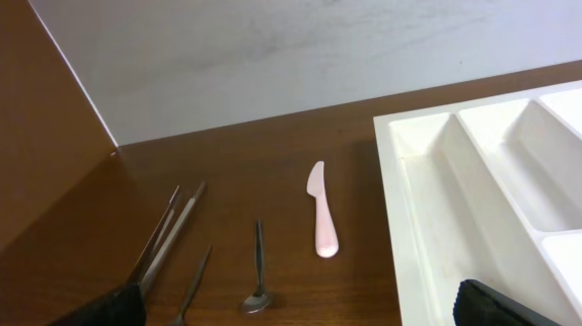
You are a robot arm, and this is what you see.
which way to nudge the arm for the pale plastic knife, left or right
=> right
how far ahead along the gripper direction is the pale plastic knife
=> 0.187 meters
